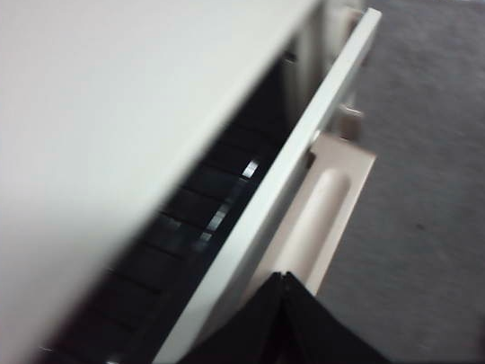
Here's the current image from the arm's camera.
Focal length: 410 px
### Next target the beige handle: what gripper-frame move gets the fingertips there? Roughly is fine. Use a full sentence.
In the tool frame, the beige handle is offset from the fingertips by 1 cm right, 0 cm up and 3 cm forward.

